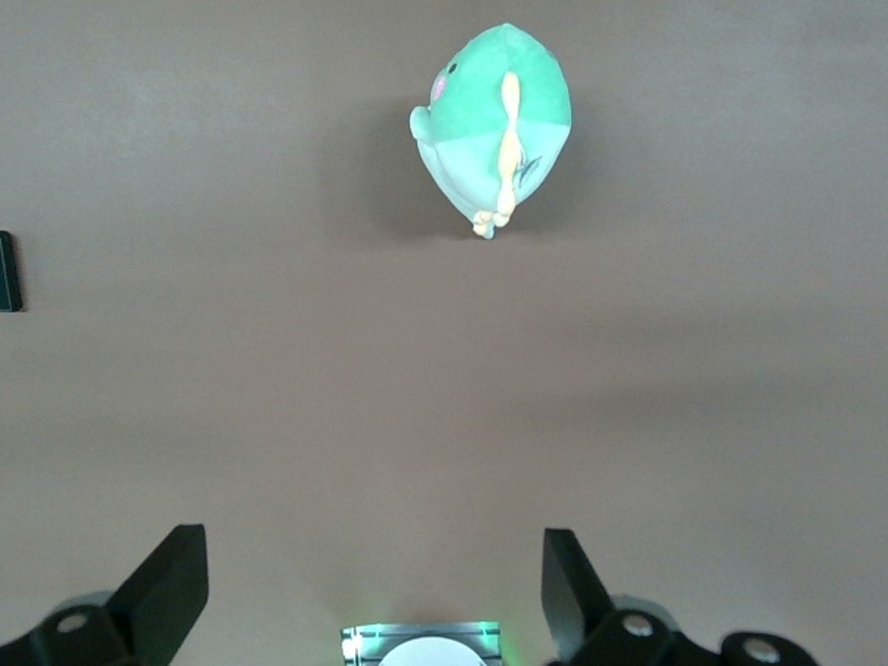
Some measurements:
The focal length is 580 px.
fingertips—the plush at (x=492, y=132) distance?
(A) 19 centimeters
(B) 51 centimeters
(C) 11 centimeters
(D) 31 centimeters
D
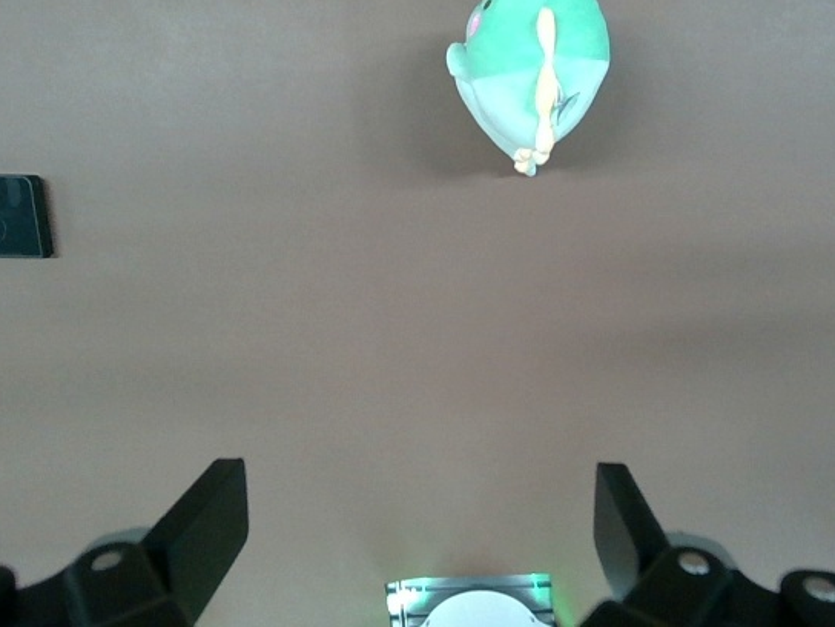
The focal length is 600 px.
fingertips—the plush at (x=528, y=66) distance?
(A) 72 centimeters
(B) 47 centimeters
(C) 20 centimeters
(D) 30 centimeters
D
